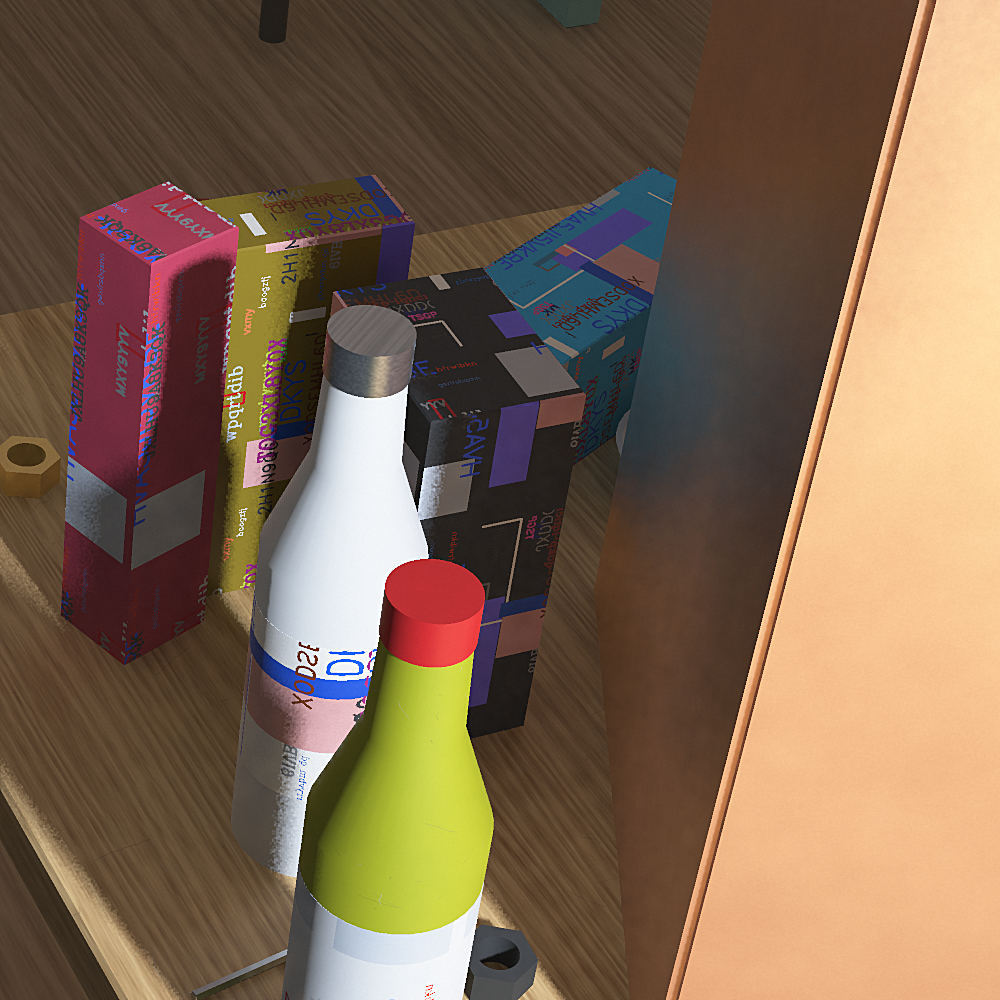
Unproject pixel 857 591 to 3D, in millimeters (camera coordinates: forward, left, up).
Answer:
(820, -107, -27)

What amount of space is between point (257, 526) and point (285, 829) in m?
0.166

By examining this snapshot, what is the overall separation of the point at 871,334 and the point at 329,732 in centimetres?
30.7

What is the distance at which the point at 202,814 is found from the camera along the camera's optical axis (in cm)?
105.2

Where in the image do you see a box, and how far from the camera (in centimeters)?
(145,417), 103.6 centimeters

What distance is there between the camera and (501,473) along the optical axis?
1018mm

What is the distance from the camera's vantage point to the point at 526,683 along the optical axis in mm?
1099

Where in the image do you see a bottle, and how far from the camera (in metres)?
(399,812), 0.839 metres

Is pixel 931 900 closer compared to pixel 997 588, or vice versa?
pixel 997 588

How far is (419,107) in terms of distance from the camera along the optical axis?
8.883 feet

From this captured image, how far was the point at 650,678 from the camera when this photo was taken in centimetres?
102.3

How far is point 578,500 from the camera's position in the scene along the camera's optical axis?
1239 mm

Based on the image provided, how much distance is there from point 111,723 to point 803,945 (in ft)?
1.023

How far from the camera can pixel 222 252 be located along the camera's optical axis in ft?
3.347

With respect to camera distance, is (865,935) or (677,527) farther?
(677,527)

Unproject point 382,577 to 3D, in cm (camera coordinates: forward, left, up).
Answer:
(95.0, 4.1, -2.7)

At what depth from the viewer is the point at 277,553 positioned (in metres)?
0.954

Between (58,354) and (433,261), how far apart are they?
20.7 centimetres

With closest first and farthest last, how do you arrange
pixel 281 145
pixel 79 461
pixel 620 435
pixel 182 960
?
pixel 182 960
pixel 79 461
pixel 620 435
pixel 281 145
